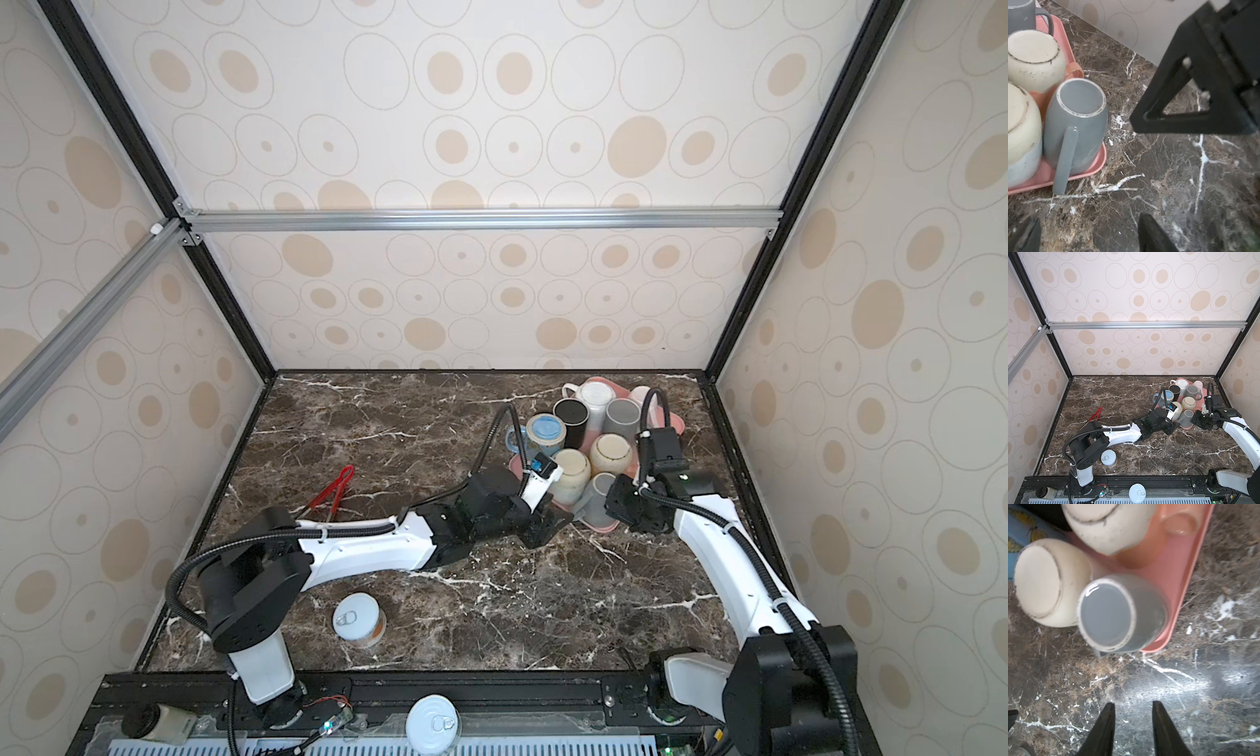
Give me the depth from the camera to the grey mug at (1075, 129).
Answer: 6.5 in
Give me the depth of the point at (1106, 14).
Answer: 19.9 in
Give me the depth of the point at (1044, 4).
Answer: 16.9 in
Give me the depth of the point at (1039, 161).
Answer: 8.2 in
